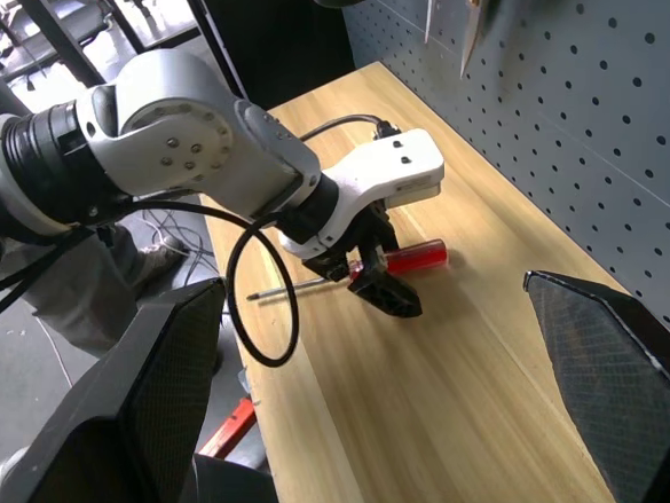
Question: Of the two, pixel (572, 179) and pixel (231, 210), which is closest to the camera?
Answer: Pixel (231, 210)

Question: closest to cam between pixel (649, 59) and pixel (133, 486)?
Answer: Pixel (133, 486)

Question: Pixel (514, 166) is it farther from camera than pixel (56, 112)?
Answer: Yes

Question: Tell me the distance between the camera and pixel (643, 127). No need to be exact.
Answer: Around 248 mm

Question: Tell me how far it is between pixel (56, 112) and pixel (514, 166). No need to be exact.
Answer: Around 341 mm

